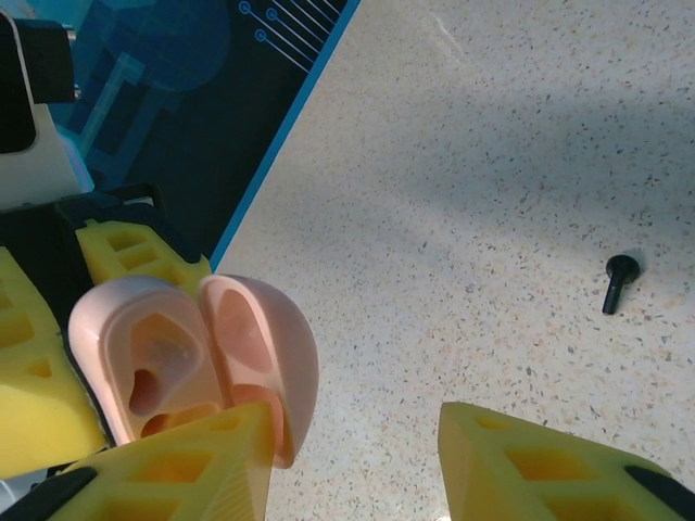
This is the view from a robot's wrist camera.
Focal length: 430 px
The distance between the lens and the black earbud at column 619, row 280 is 8.6 inches.
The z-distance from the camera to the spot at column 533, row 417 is 9.3 inches.
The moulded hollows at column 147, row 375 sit 3.4 inches from the camera.
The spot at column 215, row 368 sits 3.7 inches from the camera.
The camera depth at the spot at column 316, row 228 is 19.3 inches.
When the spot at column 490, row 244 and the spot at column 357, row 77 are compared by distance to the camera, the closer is the spot at column 490, row 244.
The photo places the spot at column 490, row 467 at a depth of 2.5 inches.
